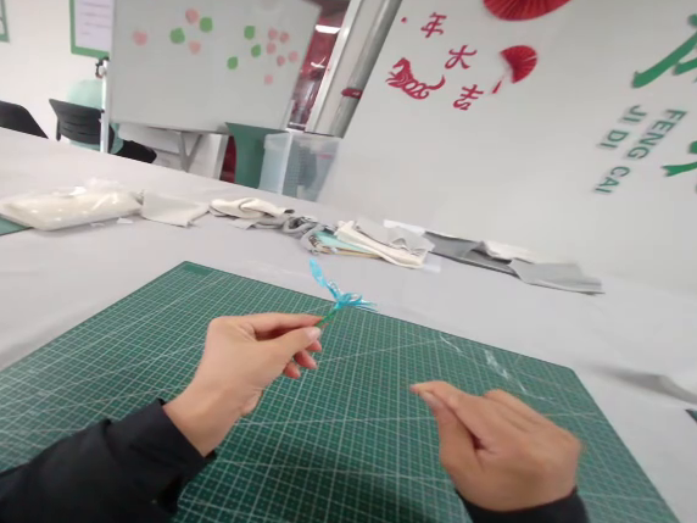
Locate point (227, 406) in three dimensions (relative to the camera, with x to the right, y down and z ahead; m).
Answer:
(-0.074, 0.120, 0.217)

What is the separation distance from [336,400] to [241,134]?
252.7 cm

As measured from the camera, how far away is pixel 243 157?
8.021ft

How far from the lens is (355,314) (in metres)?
0.591

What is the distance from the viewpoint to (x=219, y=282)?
21.62 inches

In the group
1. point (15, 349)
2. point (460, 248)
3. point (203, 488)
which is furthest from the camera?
point (460, 248)

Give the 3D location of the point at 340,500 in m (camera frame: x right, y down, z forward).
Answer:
(-0.005, 0.238, 0.275)

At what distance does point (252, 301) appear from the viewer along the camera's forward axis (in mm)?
523

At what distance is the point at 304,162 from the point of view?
2689 mm

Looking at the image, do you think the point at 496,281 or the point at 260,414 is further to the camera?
the point at 496,281

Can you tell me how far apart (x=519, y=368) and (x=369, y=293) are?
25.6cm

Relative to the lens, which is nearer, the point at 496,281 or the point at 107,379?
the point at 107,379

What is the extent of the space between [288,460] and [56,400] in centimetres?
21.1

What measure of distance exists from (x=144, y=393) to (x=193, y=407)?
14.7cm

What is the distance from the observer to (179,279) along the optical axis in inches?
20.90

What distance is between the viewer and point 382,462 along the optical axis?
32.5 centimetres

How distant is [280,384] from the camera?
1.236 feet

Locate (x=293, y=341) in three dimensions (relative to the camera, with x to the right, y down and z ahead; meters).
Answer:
(-0.039, 0.075, 0.265)

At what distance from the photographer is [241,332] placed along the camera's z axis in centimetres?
26.1

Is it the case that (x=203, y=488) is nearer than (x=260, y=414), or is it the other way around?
(x=203, y=488)

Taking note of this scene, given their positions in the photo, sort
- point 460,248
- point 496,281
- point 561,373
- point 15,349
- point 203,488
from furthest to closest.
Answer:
1. point 460,248
2. point 496,281
3. point 561,373
4. point 15,349
5. point 203,488

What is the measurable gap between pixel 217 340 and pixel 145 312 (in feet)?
0.789

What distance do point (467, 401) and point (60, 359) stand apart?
14.12 inches
